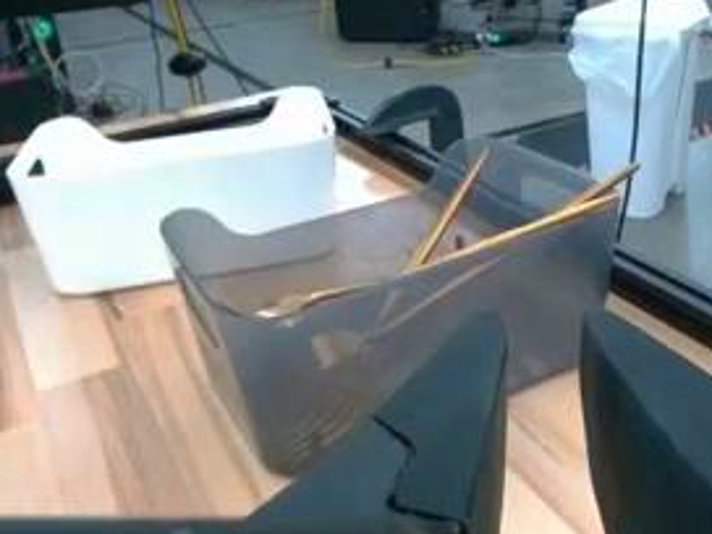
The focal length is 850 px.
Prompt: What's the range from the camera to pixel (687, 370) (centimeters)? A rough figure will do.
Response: Approximately 8 centimeters.

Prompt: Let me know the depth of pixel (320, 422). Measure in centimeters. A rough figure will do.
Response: That's 36 centimeters.

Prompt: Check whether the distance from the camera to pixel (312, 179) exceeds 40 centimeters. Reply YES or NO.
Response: YES

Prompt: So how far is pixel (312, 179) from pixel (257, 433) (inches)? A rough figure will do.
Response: Somewhere around 8 inches.

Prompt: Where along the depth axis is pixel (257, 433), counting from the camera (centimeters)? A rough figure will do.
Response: 38 centimeters from the camera.

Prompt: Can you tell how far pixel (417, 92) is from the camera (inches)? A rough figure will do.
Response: Somewhere near 29 inches.

